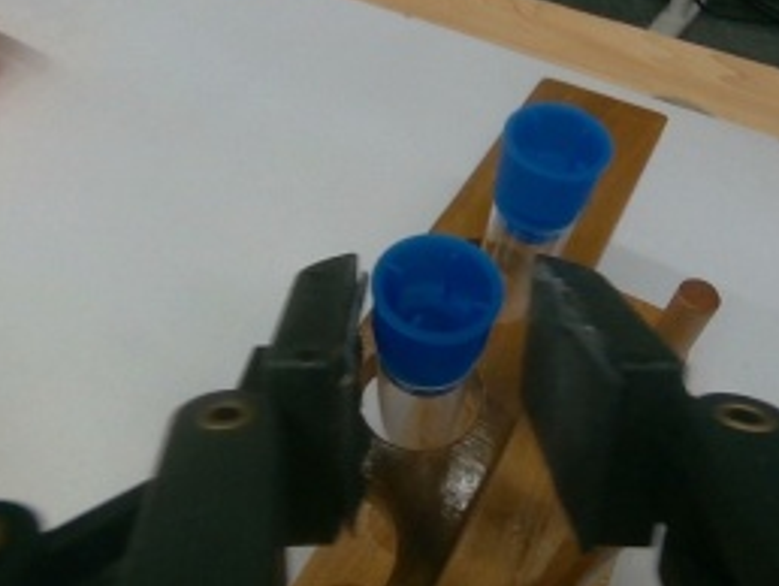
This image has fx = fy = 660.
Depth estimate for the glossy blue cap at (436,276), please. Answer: 3 inches
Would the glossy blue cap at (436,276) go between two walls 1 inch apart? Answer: yes
